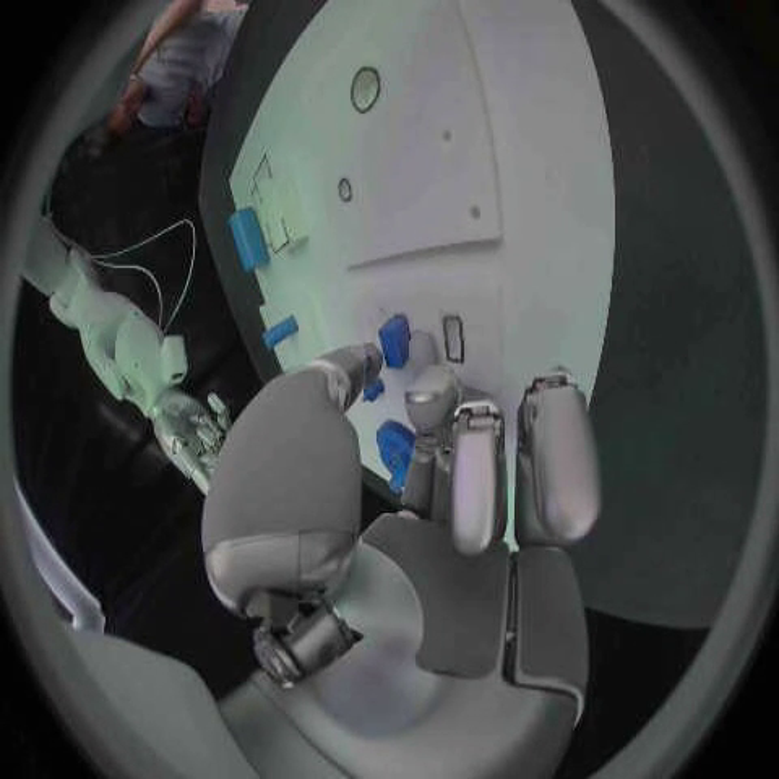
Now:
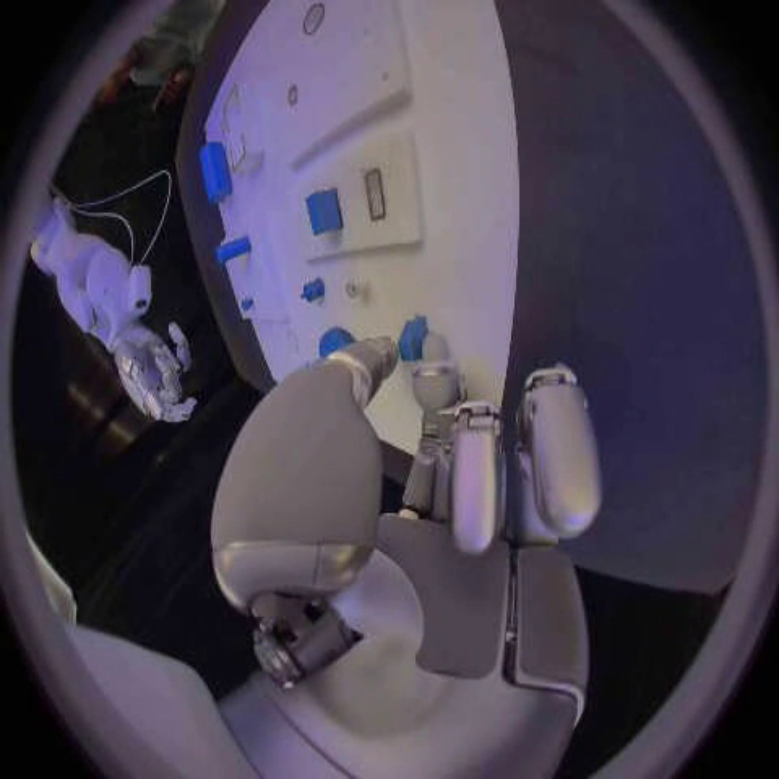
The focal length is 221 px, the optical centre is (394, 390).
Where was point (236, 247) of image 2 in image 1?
[283, 329]
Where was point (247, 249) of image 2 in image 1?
[294, 329]
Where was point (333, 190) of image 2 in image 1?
[403, 317]
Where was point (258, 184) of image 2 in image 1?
[304, 270]
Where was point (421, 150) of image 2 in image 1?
[505, 304]
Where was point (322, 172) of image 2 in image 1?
[388, 291]
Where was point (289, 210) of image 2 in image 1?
[346, 312]
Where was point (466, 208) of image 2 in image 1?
[544, 370]
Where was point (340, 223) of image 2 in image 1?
[411, 352]
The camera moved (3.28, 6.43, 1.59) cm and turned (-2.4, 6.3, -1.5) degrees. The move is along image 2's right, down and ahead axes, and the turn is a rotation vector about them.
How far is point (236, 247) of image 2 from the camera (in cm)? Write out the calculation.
Same point in image 1: (283, 329)
Lens distortion: too large to triangulate
Depth ~ 18.5 cm
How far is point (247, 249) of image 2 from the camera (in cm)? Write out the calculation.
Same point in image 1: (294, 329)
Lens distortion: too large to triangulate
Depth ~ 19.8 cm
